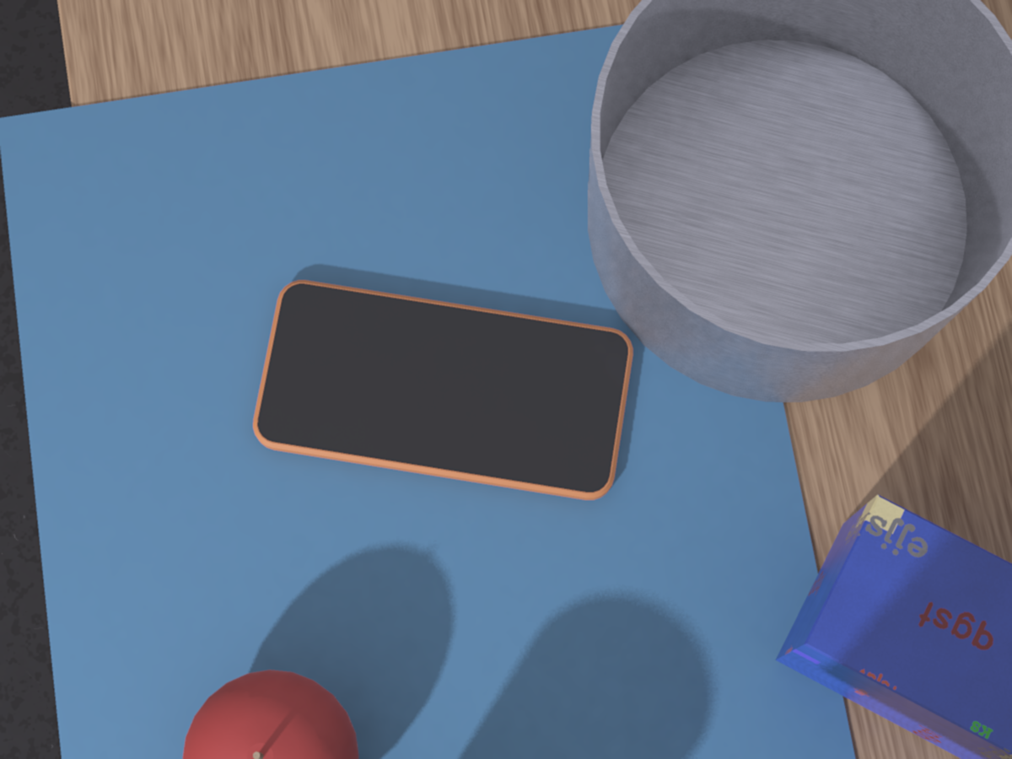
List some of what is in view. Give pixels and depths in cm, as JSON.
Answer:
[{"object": "phone", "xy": [444, 390], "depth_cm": 73.3}]

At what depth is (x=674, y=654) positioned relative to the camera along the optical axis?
28.18 inches

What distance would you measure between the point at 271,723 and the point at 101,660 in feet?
0.33

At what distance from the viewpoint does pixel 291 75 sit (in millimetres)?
775

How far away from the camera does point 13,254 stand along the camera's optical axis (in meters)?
0.76

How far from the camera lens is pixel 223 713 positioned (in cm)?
65.6

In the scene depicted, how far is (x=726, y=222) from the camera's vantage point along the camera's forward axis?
755 mm

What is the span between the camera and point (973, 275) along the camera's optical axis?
0.71m

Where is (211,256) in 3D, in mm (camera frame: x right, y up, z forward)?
(-126, 52, 755)

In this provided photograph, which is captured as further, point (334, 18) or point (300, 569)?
point (334, 18)

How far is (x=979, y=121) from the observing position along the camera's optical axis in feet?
2.37

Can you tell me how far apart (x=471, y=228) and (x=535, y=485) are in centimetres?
11.6

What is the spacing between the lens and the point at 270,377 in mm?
734

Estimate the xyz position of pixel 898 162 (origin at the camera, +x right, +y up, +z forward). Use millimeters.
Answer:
(169, 93, 761)

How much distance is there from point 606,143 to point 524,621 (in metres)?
0.20

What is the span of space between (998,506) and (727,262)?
0.494ft

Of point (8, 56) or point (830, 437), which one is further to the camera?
point (8, 56)
